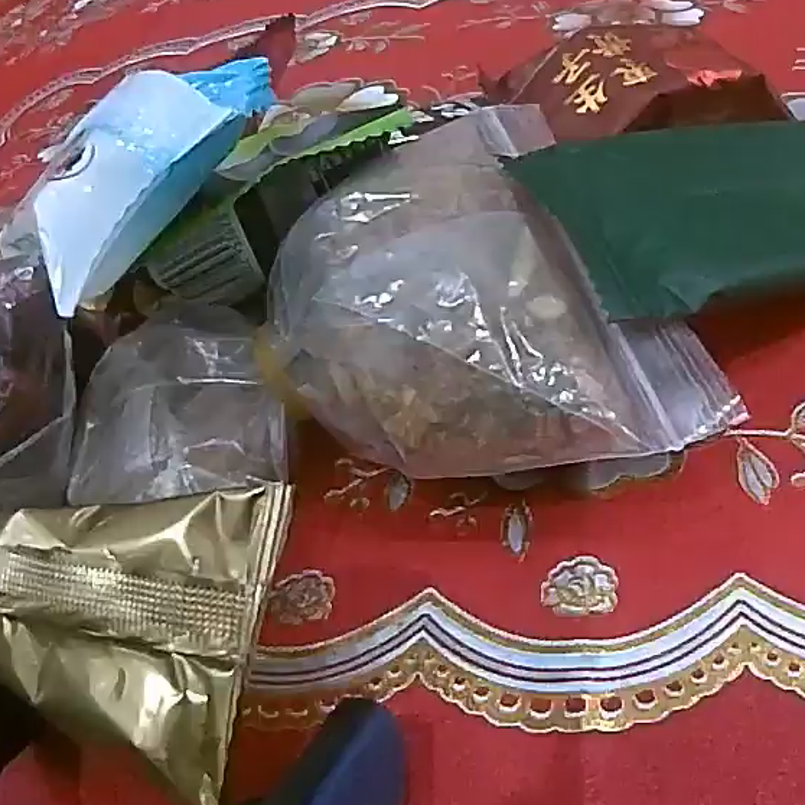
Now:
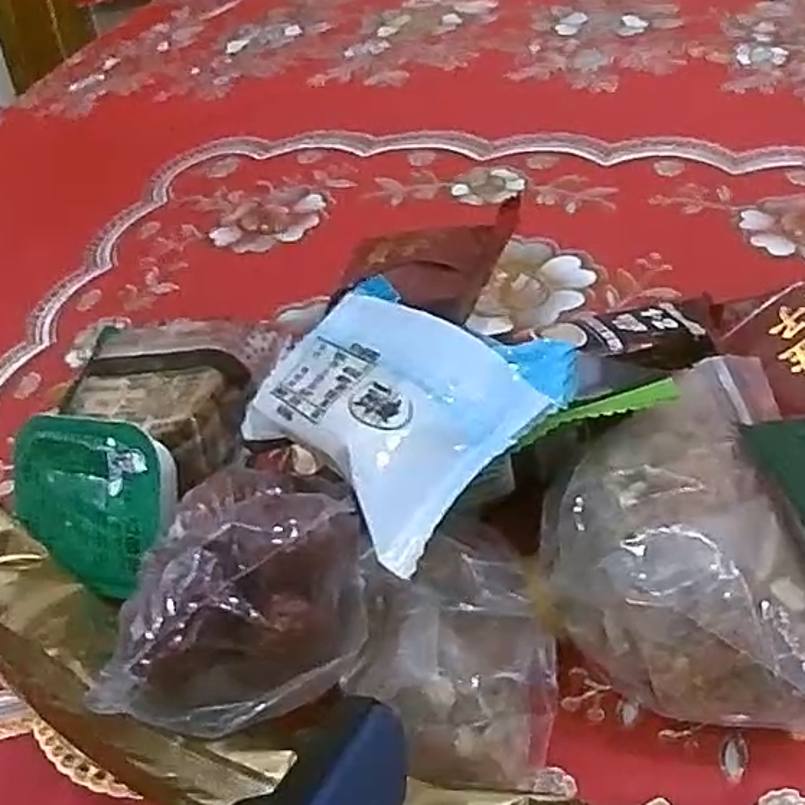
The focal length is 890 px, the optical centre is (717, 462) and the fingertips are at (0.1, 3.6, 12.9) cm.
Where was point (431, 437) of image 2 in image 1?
[108, 173]
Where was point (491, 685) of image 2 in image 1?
[202, 450]
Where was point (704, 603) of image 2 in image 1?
[425, 316]
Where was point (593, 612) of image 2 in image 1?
[320, 363]
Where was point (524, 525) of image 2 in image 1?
[263, 298]
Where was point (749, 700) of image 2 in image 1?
[502, 433]
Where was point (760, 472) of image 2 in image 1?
[518, 190]
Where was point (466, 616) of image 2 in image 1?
[182, 388]
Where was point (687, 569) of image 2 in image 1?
[405, 282]
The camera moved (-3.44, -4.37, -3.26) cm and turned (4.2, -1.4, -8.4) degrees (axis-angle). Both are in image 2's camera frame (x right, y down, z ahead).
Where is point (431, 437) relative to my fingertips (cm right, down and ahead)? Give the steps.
In image 1: (108, 173)
Lens distortion: too large to triangulate
Depth by eye ≈ 14.0 cm
Right of the camera ≈ -4.7 cm
Down from the camera ≈ -0.4 cm
From the fingertips = (right, down, depth) − fingertips = (-4.7, -0.4, 14.0) − (0.1, 3.6, 12.9) = (-4.8, -4.0, 1.1) cm
Is that point where the fingertips would close? no
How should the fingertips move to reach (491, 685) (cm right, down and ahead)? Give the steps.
In image 1: (202, 450)
Lens distortion: too large to triangulate
Depth by eye ≈ 15.5 cm
Right of the camera ≈ -4.1 cm
Down from the camera ≈ 4.1 cm
From the fingertips = (right, down, depth) − fingertips = (-4.1, 4.1, 15.5) − (0.1, 3.6, 12.9) = (-4.2, 0.5, 2.6) cm
Is that point where the fingertips would close? no
